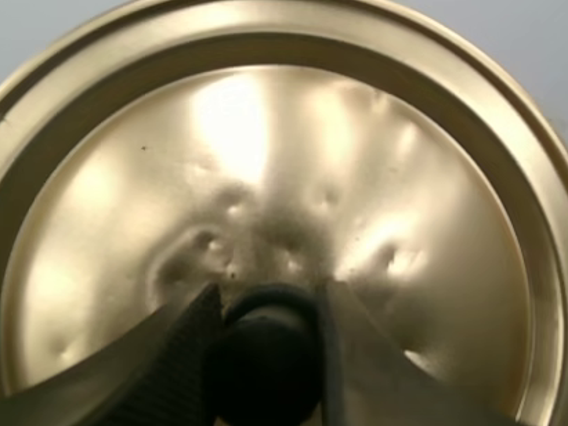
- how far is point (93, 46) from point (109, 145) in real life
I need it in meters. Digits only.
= 0.03
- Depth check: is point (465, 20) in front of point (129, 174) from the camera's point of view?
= no
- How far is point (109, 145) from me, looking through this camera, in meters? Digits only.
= 0.17
